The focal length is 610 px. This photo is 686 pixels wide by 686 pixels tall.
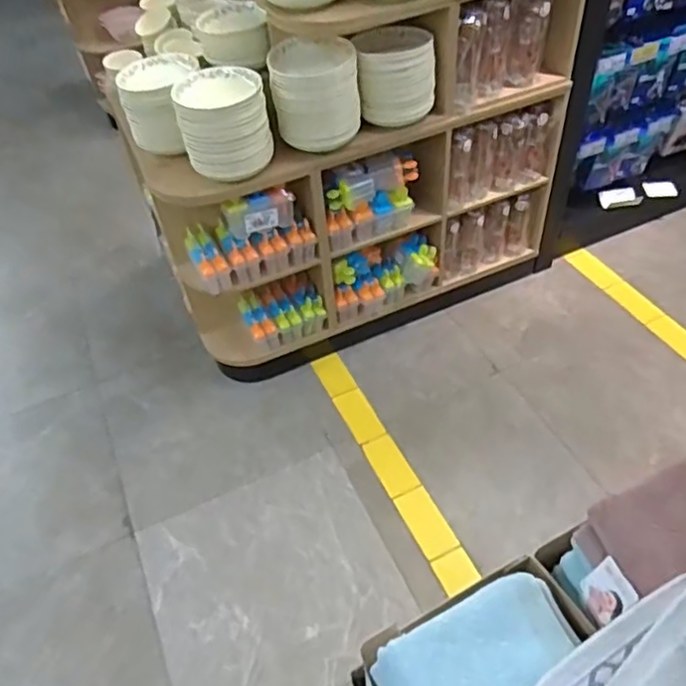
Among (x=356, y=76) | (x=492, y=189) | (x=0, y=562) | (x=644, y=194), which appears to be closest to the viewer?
(x=356, y=76)

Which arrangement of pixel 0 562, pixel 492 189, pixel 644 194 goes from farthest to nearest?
pixel 644 194
pixel 492 189
pixel 0 562

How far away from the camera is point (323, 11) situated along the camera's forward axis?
146.4 cm

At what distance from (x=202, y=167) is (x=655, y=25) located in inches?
61.27

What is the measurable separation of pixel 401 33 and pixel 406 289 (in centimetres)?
84.9

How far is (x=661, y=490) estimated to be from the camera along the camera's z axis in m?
0.566

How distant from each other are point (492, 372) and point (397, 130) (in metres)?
0.866

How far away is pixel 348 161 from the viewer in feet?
5.582

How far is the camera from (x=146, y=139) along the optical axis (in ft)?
5.438

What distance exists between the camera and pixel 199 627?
155.3 cm

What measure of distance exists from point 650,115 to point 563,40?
74.1 cm

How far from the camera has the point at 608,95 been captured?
6.590 feet

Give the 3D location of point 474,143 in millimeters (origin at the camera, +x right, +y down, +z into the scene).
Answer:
(392, -594, 1827)

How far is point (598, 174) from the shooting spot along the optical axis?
229.9 centimetres

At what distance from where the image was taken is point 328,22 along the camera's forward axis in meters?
1.479

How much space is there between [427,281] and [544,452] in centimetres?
69.1

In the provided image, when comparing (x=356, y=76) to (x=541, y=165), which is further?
(x=541, y=165)

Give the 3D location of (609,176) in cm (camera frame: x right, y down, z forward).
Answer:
(101.7, -63.4, 233.7)

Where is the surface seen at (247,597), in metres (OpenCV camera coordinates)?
(-0.250, 0.661, 1.596)

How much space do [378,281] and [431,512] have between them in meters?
0.774

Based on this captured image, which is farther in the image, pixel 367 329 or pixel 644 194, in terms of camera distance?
pixel 644 194

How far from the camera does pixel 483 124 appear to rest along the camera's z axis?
180.3 cm

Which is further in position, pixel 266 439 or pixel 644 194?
pixel 644 194
